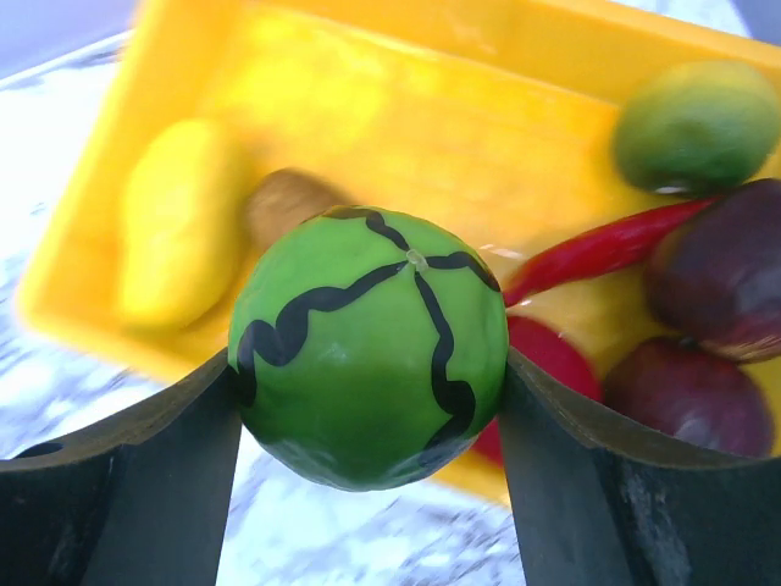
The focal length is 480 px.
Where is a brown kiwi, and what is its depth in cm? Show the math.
Position in the image: (287, 206)
Edges: (246, 223), (324, 182)
Apparent span = √((324 − 246)² + (223 − 182)²) = 88 px
Physical span ≈ 4.7 cm
Distance from the camera = focal length × physical span / apparent span = 480 × 4.7 / 88 = 25.6 cm
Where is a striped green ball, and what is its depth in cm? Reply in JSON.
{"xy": [374, 347], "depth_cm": 9.7}
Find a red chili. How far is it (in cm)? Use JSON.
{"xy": [597, 250], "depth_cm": 25.4}
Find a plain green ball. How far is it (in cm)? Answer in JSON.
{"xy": [696, 123], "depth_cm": 22.1}
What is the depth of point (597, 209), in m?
0.283
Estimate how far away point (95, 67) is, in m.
0.310
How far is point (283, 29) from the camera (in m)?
0.306
